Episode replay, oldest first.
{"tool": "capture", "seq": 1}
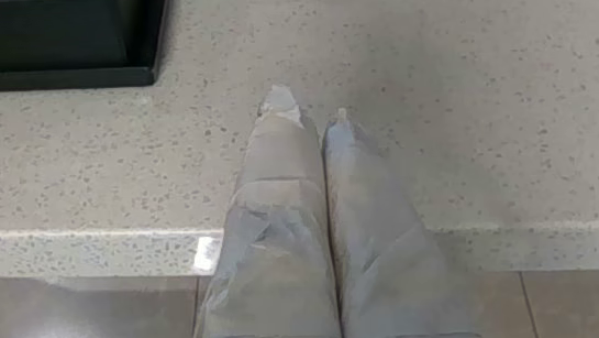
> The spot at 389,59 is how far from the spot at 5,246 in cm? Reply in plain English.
roughly 23.8 cm
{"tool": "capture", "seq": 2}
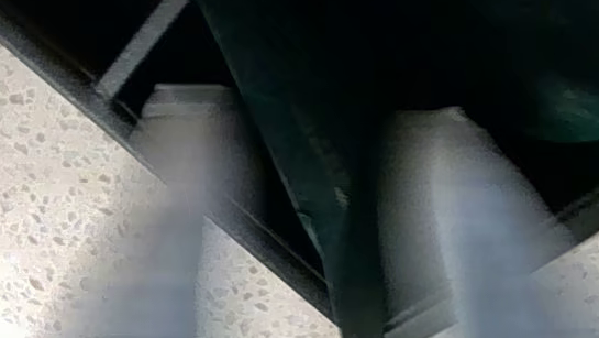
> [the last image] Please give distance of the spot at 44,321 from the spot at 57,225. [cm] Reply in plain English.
Roughly 3.5 cm in a straight line.
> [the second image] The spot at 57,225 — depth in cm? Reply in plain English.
It's 20.3 cm away.
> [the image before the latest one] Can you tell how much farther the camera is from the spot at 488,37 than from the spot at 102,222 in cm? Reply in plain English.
8.7 cm farther.
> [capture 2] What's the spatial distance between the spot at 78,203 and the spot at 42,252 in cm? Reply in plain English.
Estimated: 2.1 cm.
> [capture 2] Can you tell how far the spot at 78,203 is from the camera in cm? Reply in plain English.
Its depth is about 20.0 cm.
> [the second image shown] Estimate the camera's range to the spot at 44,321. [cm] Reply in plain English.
21.6 cm or so.
